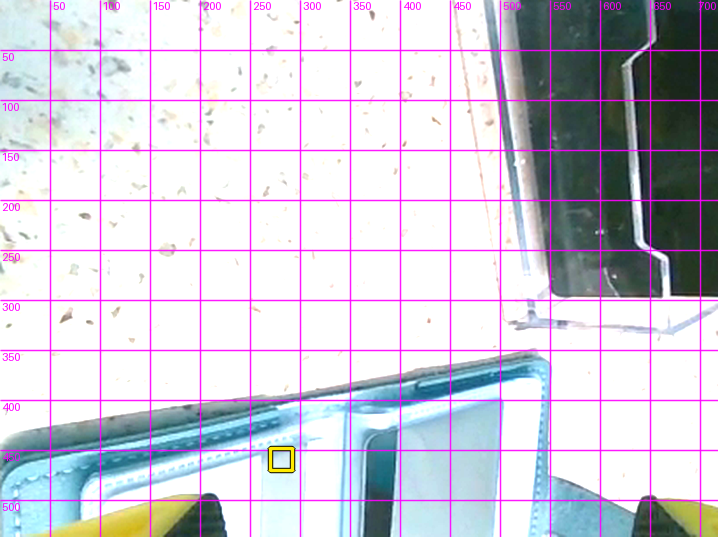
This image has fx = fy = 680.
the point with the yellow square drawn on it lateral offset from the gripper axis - left by 0.034 m
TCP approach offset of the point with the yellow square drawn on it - 0.053 m
